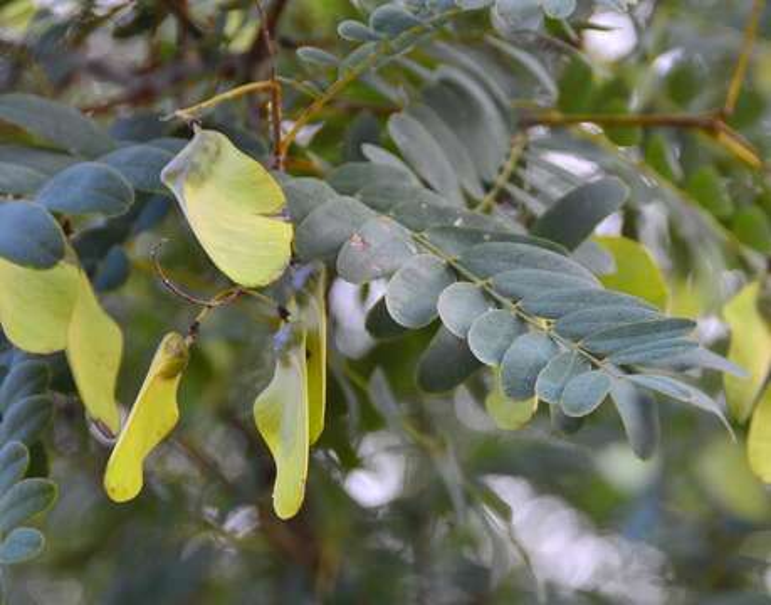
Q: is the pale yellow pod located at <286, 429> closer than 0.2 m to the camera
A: no
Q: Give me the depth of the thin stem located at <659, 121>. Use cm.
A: 70.1 cm, roughly.
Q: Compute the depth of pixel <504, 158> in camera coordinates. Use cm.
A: Approximately 64.3 cm.
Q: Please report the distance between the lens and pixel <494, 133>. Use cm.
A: 63.4 cm or so.
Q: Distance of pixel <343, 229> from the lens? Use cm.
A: It's about 51.5 cm away.
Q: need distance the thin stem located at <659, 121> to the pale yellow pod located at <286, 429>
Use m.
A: Just about 0.268 m.
